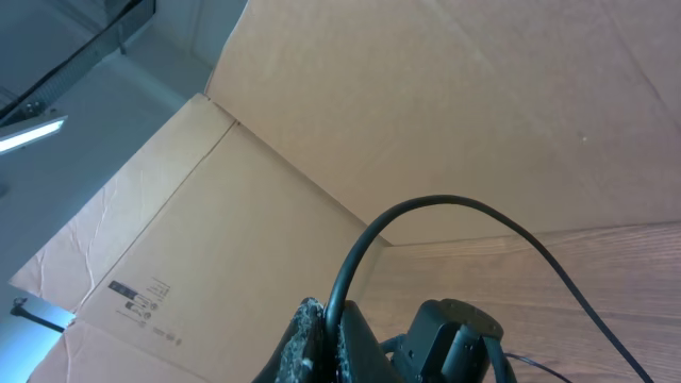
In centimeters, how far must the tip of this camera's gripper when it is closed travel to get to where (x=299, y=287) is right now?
102.0

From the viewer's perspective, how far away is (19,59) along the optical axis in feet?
6.661

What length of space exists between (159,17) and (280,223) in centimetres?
242.3

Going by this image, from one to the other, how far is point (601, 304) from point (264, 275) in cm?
80.1

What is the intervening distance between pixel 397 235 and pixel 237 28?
73.6cm

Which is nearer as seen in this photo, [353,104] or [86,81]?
[353,104]

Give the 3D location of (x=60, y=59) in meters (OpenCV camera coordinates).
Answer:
(-1.735, -0.817, 2.139)

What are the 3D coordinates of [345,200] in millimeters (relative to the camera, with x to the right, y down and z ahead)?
(23, 33, 1057)

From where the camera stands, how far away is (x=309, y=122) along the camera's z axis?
81.1cm

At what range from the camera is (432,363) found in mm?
282

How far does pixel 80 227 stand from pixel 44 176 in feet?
5.607

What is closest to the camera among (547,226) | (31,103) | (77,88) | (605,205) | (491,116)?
(491,116)

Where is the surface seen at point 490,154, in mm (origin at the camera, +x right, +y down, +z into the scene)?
(275, -63, 621)

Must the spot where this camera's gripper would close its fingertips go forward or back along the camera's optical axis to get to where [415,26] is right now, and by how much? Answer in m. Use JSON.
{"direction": "forward", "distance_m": 0.390}

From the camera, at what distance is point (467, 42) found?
1.538 ft

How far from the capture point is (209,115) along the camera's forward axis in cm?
103.1

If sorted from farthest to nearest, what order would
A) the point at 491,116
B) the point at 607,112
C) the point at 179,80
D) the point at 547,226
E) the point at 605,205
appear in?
the point at 179,80 → the point at 547,226 → the point at 605,205 → the point at 491,116 → the point at 607,112

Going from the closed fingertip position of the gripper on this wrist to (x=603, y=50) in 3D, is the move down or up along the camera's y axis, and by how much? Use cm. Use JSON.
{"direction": "up", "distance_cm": 19.8}

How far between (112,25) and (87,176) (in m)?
1.035

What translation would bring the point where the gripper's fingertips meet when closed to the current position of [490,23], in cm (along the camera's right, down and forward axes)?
(19.3, -24.5, 34.0)

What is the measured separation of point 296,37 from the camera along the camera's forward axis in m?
0.609

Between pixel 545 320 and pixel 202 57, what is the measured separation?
2902mm

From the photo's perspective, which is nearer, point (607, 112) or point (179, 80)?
point (607, 112)

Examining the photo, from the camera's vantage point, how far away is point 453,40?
0.476 m

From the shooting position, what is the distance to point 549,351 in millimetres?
586

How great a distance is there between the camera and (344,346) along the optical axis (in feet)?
0.218

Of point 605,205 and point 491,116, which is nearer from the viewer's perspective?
point 491,116
